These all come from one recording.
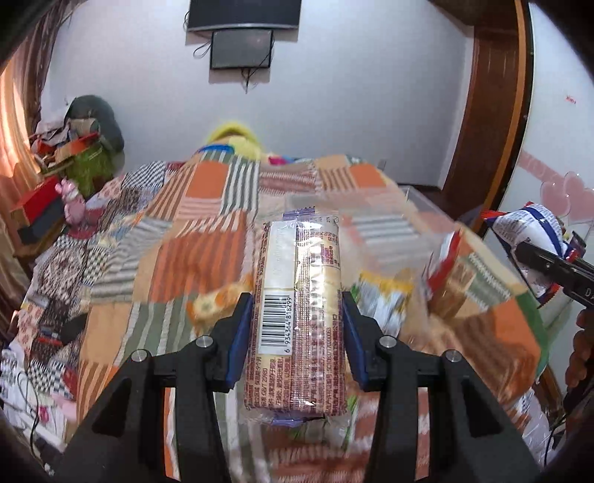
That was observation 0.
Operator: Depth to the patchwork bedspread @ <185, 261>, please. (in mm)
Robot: around 348 mm
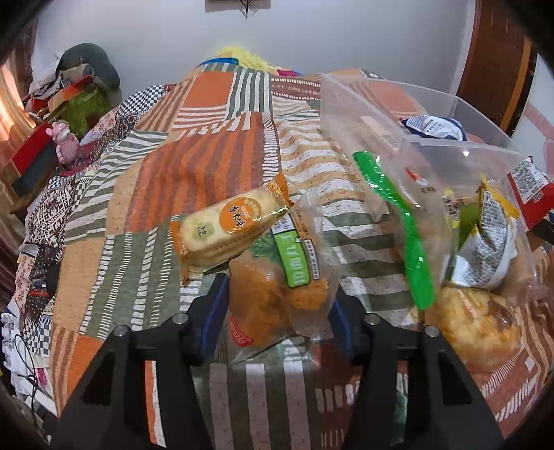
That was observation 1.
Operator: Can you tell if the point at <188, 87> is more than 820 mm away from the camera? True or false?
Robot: false
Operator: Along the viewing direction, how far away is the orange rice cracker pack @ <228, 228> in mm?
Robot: around 143 mm
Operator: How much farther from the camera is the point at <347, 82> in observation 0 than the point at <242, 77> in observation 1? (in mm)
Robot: 845 mm
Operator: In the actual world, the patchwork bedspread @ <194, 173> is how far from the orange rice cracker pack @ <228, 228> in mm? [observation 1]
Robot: around 96 mm
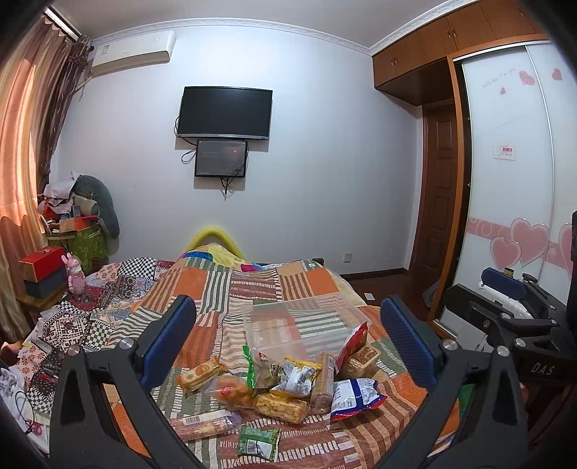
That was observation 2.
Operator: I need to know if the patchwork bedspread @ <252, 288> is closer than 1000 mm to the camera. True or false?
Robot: true
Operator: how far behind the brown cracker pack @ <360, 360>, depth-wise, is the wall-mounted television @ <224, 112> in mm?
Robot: around 1120 mm
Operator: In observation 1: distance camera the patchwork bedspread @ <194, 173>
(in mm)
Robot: around 202 mm
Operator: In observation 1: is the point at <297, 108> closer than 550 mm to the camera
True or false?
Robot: true
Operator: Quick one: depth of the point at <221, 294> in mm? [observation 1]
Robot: around 97 mm
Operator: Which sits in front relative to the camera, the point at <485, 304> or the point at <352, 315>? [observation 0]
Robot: the point at <352, 315>
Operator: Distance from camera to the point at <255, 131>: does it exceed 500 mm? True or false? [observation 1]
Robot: false
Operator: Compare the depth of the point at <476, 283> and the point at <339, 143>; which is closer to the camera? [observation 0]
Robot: the point at <476, 283>
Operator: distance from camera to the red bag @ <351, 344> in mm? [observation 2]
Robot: around 335 mm
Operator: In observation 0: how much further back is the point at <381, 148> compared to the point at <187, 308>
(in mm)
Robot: around 1466 mm
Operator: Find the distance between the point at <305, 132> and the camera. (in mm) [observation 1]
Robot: around 244 mm
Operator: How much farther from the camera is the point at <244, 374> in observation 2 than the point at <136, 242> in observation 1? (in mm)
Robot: 171 mm
